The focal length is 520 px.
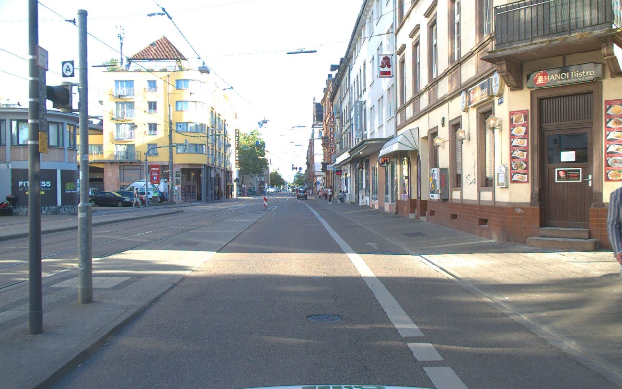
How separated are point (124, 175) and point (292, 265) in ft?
215

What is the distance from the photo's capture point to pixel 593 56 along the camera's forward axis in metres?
11.4

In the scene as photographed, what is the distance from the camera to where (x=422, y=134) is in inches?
838

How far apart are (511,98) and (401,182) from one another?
13719 millimetres

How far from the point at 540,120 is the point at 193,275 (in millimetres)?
8528

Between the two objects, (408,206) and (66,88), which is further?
(408,206)

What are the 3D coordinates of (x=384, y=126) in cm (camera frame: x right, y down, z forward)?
(400, -362, 3072)

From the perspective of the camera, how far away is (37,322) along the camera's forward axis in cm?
511

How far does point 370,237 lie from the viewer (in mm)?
16401

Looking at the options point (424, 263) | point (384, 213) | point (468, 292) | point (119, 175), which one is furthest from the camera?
point (119, 175)

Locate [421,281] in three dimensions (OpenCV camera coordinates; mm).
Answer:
(1752, 1415, 8650)

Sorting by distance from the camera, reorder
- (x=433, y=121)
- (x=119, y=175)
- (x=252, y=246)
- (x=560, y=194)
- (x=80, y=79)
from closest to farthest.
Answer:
1. (x=80, y=79)
2. (x=560, y=194)
3. (x=252, y=246)
4. (x=433, y=121)
5. (x=119, y=175)

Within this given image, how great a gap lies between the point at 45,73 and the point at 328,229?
1484 cm

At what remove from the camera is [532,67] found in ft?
40.3

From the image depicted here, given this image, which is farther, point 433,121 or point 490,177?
point 433,121

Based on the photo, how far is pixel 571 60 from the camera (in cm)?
1169

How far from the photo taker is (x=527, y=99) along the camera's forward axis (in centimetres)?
1238

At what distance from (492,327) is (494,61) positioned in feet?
25.7

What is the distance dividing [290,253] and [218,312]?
559cm

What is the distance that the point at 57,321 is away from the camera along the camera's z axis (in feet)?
19.6

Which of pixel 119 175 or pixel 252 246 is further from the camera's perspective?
pixel 119 175

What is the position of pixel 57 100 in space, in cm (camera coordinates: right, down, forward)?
(-314, -105, 635)

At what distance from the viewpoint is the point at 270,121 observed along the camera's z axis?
34.1 m
